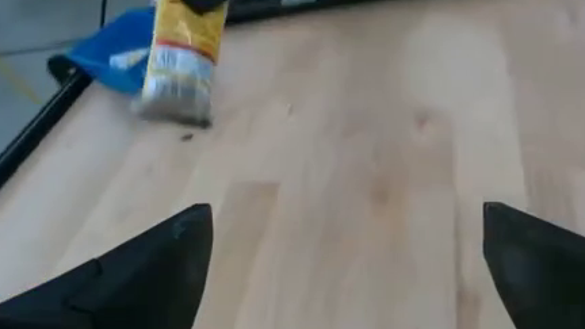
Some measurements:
true distance the spot at pixel (477, 150) to the spot at pixel (341, 168) (inches): 4.1
straight-line distance the spot at pixel (201, 138) to the spot at pixel (3, 52) (inches): 150.8
point-to-point distance the spot at pixel (379, 35)–the spot at pixel (442, 270) (inches): 11.0
depth margin the spot at pixel (3, 52) over the spot at pixel (477, 150) (inches): 123.4
distance from camera to the spot at pixel (201, 138) (inches): 17.3
depth of the spot at pixel (217, 226) (inches): 14.0
proximity winner the spot at pixel (379, 35) vs the spot at pixel (442, 270): spot at pixel (442, 270)
